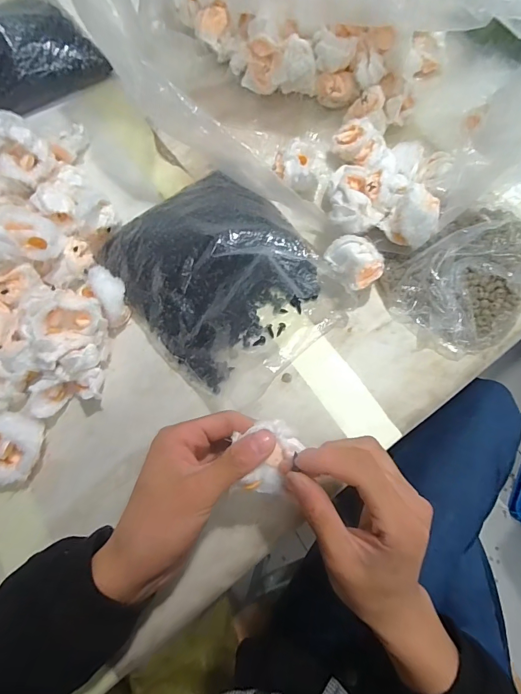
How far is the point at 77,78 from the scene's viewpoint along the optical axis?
0.513 metres

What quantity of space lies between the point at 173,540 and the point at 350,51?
524 mm

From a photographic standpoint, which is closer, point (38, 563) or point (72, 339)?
point (38, 563)

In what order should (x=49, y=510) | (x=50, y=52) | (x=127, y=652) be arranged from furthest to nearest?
1. (x=50, y=52)
2. (x=49, y=510)
3. (x=127, y=652)

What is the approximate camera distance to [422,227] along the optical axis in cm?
36.0

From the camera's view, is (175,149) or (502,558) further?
(502,558)

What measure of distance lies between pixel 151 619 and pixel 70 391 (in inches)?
8.38

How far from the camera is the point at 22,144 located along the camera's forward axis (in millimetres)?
421

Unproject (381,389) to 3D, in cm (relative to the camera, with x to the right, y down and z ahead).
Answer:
(11.8, 4.1, 36.9)

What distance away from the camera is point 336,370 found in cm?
37.9

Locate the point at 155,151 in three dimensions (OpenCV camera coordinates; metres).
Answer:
(-0.135, -0.254, 0.500)

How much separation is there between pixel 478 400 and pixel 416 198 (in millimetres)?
241

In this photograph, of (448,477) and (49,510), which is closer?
(49,510)

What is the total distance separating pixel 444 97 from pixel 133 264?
0.446 meters

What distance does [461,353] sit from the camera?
36.8 cm

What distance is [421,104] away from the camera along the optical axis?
0.489 m

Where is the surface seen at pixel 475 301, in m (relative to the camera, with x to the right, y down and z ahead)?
(0.219, -0.046, 0.379)

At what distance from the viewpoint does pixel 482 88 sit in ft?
1.516

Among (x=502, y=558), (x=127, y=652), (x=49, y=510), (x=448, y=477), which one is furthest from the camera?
(x=502, y=558)

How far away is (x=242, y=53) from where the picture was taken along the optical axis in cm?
48.9

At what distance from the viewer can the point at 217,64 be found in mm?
515

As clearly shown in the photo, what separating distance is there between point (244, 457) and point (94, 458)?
189mm

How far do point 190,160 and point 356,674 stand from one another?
57.6cm
